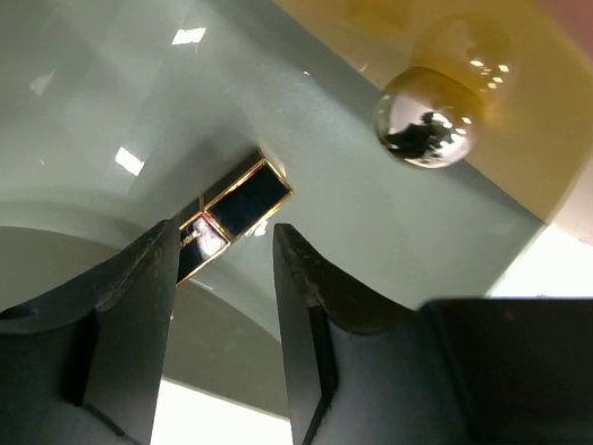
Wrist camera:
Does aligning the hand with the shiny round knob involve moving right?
yes
